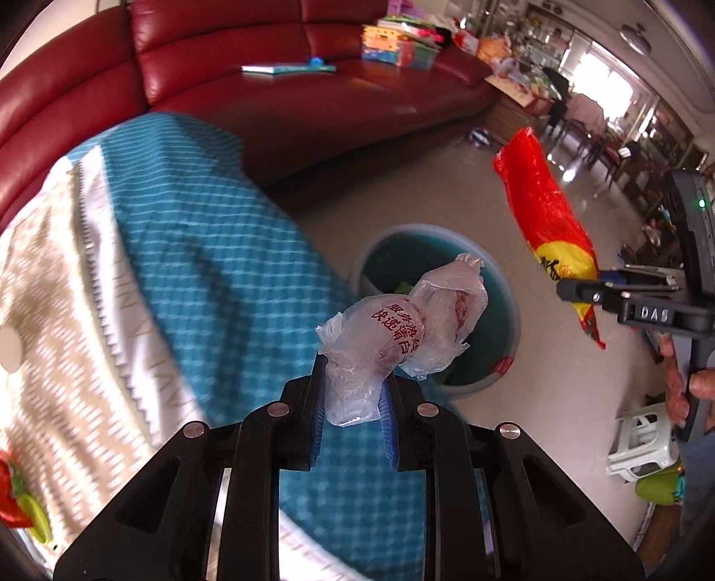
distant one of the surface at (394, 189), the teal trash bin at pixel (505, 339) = surface at (394, 189)
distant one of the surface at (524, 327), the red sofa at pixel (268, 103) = surface at (524, 327)
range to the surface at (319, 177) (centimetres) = 68
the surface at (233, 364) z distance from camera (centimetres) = 17
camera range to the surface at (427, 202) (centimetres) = 107
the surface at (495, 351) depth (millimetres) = 317
